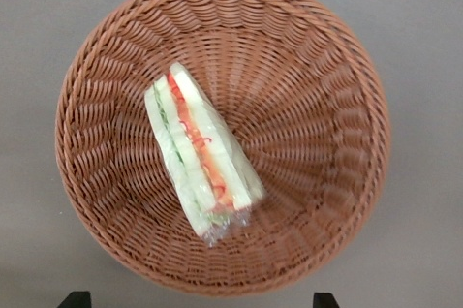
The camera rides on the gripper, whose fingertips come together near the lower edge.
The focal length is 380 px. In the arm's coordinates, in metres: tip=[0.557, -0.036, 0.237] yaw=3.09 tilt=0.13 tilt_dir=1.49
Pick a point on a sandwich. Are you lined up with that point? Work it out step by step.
Sandwich: at (200, 162)
Going straight down, the gripper lands at: (215, 206)
Gap right in the image ≈ -0.012 m
Gap up in the image ≈ 0.025 m
Image right, in the arm's axes = (cos(yaw), sin(yaw)) = (cos(3.09), sin(3.09)) = (-0.999, 0.052)
Image up, in the arm's axes = (-sin(yaw), cos(yaw)) = (-0.052, -0.999)
Move = gap right × image right + gap up × image up = -0.012 × (-0.999, 0.052) + 0.025 × (-0.052, -0.999) = (0.011, -0.026) m
Goal = tip + move = (0.557, -0.036) + (0.011, -0.026) = (0.568, -0.062) m
Distance to move = √(0.011² + (-0.026)²) = 0.028 m
Lined up (within 0.02 m)? 0.028 ≥ 0.02, so no
